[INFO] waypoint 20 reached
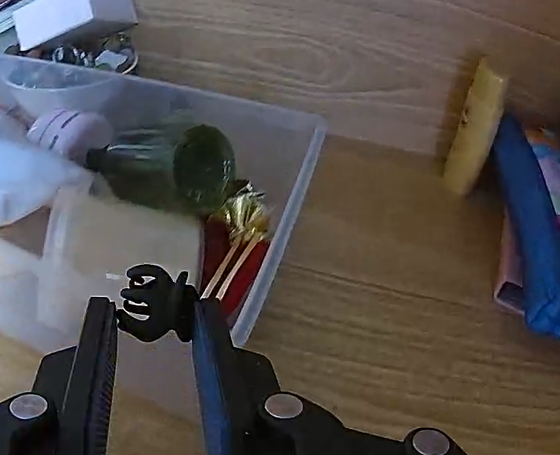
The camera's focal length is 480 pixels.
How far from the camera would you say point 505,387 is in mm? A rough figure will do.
238
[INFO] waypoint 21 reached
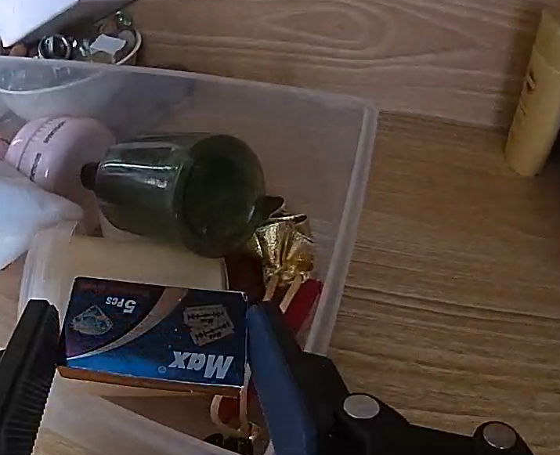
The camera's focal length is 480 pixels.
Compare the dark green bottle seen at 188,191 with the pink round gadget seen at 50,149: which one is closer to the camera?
dark green bottle
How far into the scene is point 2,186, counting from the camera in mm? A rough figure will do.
151
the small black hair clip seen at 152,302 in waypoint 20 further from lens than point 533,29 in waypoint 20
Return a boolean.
false
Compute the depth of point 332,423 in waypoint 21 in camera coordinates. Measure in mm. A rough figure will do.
81
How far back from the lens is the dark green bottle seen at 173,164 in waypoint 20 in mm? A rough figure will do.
199
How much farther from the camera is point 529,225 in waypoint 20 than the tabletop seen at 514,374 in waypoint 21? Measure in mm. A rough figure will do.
66
